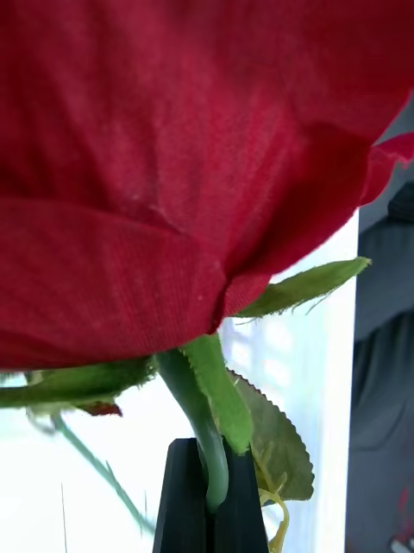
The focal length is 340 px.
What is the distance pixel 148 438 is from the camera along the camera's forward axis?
0.809 ft

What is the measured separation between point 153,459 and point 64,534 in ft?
0.248

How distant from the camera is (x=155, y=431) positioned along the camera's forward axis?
248 mm

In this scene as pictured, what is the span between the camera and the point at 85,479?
234 mm

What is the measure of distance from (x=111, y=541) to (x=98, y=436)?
0.279 feet

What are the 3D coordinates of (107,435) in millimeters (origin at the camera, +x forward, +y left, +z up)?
(235, 67, -110)

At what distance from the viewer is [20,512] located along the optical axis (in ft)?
0.717

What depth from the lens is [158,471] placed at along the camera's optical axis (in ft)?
0.832

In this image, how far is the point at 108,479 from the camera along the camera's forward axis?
0.240 metres

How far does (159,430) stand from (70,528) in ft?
0.287

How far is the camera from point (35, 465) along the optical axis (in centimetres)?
21.9

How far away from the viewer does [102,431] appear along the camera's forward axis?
234mm

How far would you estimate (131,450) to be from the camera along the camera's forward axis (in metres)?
0.243

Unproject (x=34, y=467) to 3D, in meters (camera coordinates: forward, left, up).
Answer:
(0.219, 0.109, -0.124)

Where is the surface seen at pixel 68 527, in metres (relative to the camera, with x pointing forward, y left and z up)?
(0.233, 0.093, -0.173)
